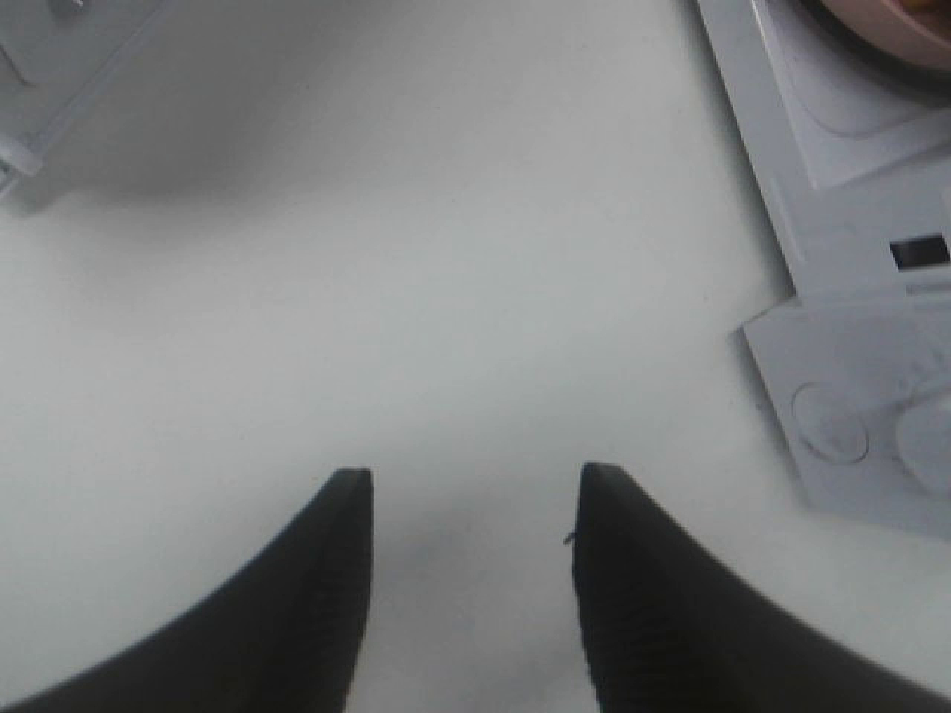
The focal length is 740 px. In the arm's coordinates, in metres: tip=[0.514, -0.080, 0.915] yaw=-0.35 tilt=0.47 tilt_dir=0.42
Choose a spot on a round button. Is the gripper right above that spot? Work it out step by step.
Round button: pixel (829, 424)
Spot straight below the gripper: (311, 390)
Error right in the picture: about 0.200 m
Error up in the picture: about -0.016 m
Picture right, in the arm's axes = (cos(yaw), sin(yaw)) = (cos(-0.35), sin(-0.35)) = (0.939, -0.343)
Picture up, in the arm's axes = (-sin(yaw), cos(yaw)) = (0.343, 0.939)
Move = error right * picture right + error up * picture up = 0.200 * (0.939, -0.343) + (-0.016) * (0.343, 0.939) = (0.182, -0.084) m
Goal = tip + move = (0.514, -0.080) + (0.182, -0.084) = (0.696, -0.164) m
Distance to move = sqrt(0.182^2 + (-0.084)^2) = 0.200 m
Lined up (within 0.02 m)? 0.200 >= 0.02, so no
